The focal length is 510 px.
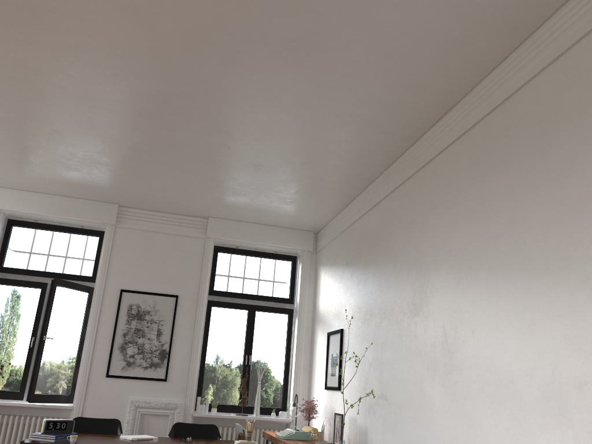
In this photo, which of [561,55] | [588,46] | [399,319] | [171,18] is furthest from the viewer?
[399,319]

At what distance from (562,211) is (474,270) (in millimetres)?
1009

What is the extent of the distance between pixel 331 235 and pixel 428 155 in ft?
10.3

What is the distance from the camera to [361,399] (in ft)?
18.4

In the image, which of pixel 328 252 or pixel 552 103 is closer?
pixel 552 103

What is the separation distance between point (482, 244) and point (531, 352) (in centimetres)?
99

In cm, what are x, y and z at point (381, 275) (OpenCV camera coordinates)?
(100, 50, 601)

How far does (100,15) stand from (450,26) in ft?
8.65

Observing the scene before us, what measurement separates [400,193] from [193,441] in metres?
3.54

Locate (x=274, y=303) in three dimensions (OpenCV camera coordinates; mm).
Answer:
(-363, 1213, 8807)

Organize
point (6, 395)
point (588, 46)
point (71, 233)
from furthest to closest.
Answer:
point (71, 233), point (6, 395), point (588, 46)

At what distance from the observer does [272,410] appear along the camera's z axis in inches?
328

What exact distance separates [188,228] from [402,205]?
405 cm

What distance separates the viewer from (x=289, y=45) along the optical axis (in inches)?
162

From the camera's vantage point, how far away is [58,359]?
748 cm

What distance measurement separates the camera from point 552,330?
321 centimetres

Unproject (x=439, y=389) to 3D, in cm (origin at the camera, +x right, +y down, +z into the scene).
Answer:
(123, 135, 442)

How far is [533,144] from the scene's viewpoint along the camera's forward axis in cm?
363

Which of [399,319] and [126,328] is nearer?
[399,319]

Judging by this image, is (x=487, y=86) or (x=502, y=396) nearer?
(x=502, y=396)

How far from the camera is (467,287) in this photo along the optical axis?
4209 millimetres

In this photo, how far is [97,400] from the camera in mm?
7504

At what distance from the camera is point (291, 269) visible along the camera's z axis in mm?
9047
